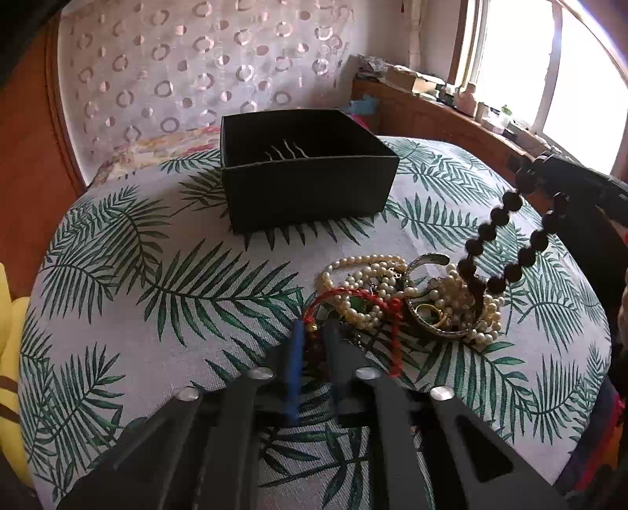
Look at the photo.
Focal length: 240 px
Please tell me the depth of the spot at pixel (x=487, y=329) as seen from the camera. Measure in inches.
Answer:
Estimated at 5.1 inches.
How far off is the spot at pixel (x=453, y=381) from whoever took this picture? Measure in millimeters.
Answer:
Looks like 114 millimeters.
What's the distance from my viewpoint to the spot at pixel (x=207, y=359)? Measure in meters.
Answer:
0.114 meters, roughly.
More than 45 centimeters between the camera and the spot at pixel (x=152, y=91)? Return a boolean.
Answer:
True
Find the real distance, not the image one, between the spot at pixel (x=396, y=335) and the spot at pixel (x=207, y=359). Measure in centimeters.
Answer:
Straight line: 10.7 centimeters.
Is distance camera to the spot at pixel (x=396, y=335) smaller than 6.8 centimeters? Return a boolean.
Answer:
False
